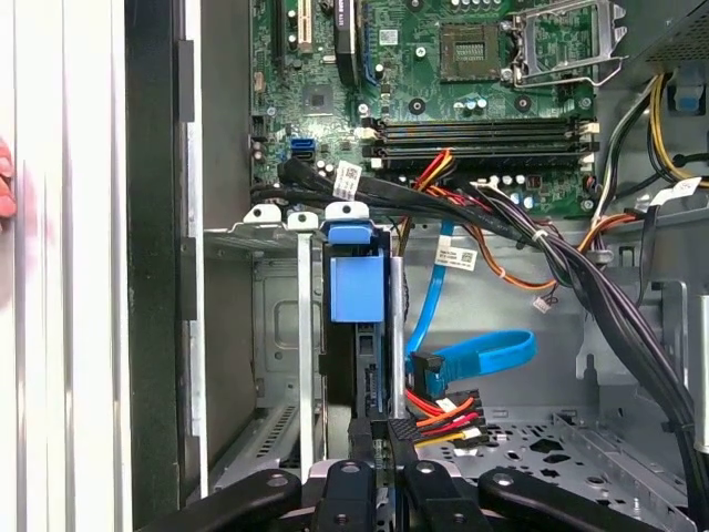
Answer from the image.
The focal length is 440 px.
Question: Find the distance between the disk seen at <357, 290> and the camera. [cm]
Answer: 17.7 cm

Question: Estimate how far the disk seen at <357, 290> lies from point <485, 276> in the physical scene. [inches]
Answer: 7.1 in

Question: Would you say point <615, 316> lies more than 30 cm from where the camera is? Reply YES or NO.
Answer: NO

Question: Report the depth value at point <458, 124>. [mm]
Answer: 308 mm

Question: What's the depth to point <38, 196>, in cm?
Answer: 34.7 cm

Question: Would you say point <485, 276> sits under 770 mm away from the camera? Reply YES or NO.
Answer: YES

